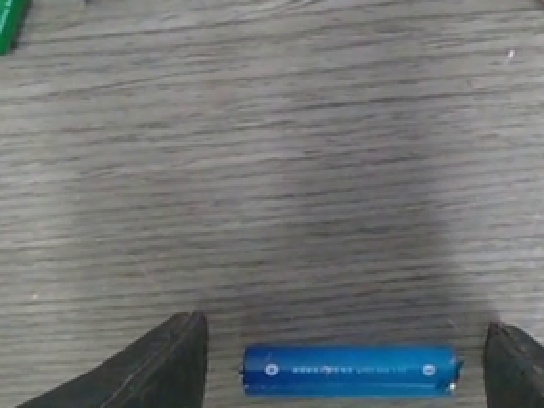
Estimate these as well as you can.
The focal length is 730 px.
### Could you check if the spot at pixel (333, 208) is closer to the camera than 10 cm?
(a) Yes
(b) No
b

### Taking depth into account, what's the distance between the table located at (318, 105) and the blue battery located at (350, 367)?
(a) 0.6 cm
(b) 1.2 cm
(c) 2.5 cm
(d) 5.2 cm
d

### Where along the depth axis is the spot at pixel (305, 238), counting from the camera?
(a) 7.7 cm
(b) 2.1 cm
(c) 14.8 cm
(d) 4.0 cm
c

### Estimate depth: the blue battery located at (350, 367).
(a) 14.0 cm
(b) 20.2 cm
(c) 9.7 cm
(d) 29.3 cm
a

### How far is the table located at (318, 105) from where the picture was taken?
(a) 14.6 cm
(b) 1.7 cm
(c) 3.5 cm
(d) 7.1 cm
a

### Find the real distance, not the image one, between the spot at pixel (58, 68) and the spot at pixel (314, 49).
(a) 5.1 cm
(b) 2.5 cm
a

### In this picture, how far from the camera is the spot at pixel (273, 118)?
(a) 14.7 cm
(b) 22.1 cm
a

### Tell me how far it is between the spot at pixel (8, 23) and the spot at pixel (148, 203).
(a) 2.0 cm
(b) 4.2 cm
b

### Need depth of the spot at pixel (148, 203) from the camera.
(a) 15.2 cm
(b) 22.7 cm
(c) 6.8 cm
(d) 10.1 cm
a

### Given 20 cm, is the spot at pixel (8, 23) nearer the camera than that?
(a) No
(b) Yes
b

